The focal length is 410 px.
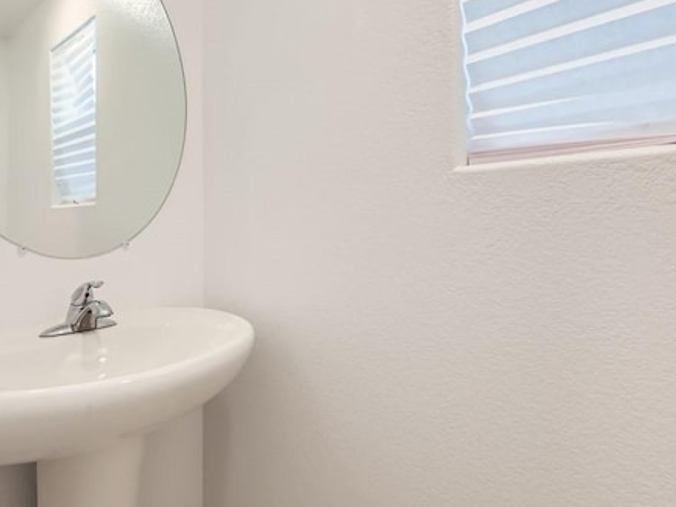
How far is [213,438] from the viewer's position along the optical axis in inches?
46.0

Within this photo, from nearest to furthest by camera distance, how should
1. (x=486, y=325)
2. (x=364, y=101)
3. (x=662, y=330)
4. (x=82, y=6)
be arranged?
(x=662, y=330) → (x=486, y=325) → (x=364, y=101) → (x=82, y=6)

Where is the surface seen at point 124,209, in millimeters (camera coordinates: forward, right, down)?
(1045, -548, -116)

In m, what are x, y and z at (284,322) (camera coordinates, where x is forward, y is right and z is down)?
(0.97, -0.13, 0.16)

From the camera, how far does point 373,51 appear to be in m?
0.78

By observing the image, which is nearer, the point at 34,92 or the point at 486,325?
the point at 486,325

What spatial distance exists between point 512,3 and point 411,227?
42 centimetres

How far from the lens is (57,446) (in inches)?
22.4

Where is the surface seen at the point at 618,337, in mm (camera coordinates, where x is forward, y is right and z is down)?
(562, 372, 111)

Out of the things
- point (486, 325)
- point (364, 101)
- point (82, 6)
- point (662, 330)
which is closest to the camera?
point (662, 330)

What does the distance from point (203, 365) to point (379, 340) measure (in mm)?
324

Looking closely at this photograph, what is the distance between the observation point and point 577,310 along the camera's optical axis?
0.59m

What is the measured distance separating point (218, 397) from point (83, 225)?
0.57 metres

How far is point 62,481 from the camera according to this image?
2.48 feet

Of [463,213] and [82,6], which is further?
[82,6]

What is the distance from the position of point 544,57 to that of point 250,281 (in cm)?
79

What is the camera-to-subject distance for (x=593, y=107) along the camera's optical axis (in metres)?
0.65

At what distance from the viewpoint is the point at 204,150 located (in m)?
1.17

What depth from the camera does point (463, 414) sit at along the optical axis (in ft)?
2.30

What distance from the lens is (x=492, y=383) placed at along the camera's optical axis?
0.67m

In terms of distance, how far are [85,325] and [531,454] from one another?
2.87 feet

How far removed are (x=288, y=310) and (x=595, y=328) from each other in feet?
1.98
